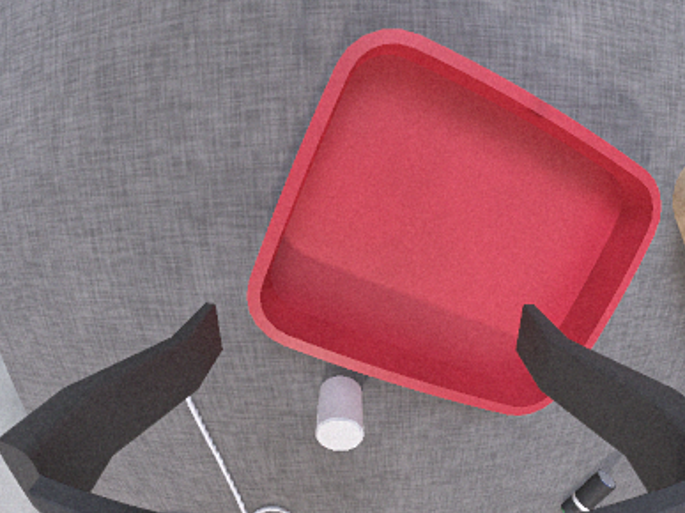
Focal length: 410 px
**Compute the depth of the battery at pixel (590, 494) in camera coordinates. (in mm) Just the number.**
274

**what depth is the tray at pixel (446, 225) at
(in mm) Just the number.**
215

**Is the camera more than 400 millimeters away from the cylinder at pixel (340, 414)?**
nope

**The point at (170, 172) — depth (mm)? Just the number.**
211

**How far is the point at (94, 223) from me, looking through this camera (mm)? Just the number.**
222

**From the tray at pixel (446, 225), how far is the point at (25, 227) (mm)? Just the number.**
278

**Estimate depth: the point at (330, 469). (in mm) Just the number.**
280

